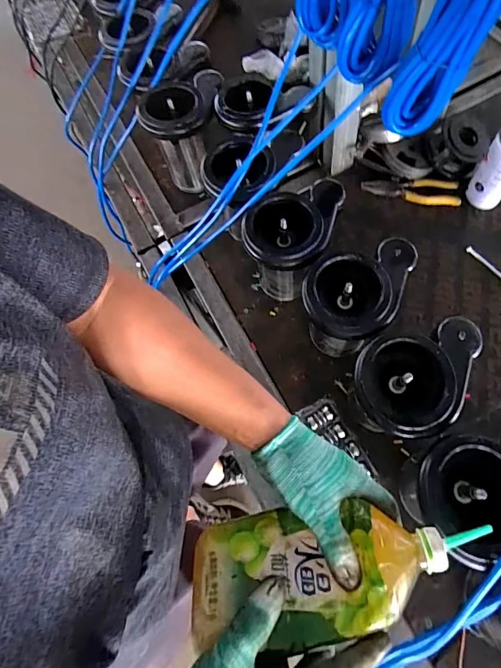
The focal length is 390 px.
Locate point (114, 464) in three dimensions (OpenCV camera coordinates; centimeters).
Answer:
(-10.7, 10.0, 36.5)

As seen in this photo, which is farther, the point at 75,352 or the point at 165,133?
the point at 165,133

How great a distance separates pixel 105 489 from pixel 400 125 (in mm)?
438

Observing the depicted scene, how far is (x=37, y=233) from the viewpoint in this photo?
0.31m

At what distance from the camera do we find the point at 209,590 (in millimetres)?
375

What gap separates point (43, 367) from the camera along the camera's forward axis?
0.971 ft

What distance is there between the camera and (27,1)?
960mm

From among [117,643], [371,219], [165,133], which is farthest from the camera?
[371,219]

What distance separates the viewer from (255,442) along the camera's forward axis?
406 millimetres

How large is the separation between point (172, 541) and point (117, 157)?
68.0cm

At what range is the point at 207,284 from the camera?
723mm

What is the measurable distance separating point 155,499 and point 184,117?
0.55 metres

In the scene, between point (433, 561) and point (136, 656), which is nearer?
point (433, 561)

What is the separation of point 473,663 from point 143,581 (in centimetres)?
40.9

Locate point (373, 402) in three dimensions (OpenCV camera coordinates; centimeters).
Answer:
(14.0, 7.1, 44.5)

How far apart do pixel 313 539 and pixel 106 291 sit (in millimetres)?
295

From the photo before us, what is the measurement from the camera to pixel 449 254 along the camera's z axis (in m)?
0.68

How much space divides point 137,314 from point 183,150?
41.8 centimetres

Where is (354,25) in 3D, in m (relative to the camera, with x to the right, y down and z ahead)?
(0.106, -0.316, 0.340)

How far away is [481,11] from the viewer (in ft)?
0.78

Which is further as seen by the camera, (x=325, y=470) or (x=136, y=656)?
(x=136, y=656)

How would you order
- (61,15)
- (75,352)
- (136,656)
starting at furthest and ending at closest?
(61,15)
(136,656)
(75,352)

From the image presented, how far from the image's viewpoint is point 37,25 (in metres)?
0.98
